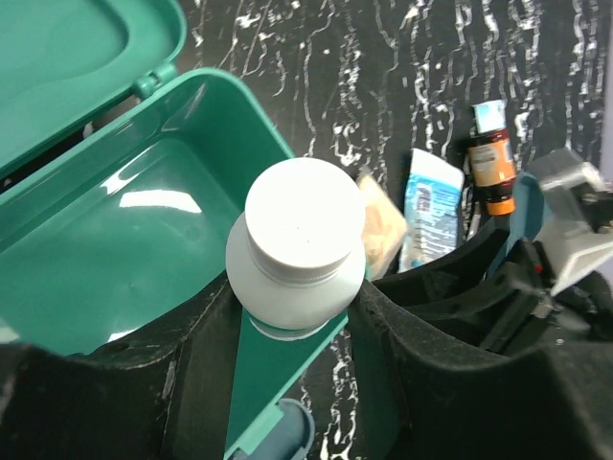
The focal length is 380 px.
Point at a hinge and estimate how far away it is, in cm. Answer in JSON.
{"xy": [163, 74], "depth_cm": 17.2}
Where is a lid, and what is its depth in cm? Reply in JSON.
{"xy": [305, 210], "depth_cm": 9.4}
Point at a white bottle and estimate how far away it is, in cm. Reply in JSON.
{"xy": [294, 249], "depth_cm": 9.1}
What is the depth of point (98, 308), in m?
0.264
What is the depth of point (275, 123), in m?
0.332
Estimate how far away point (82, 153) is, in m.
0.173
